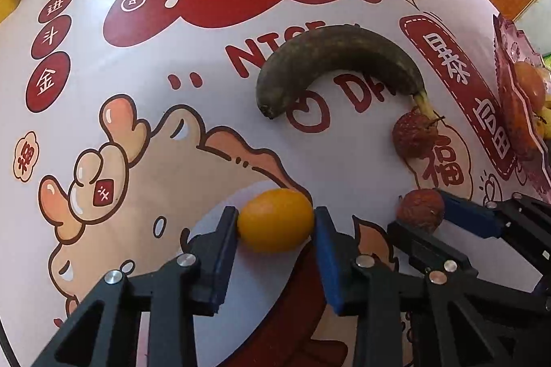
Which direction, left or right as seen in the image, should the small red fruit at [422, 208] be nudged to get it farther from the dark banana?

right

With left and right reversed by mistake, which of the small red fruit at [422, 208] or the dark banana would be picked as 'the one on the right'?

the dark banana

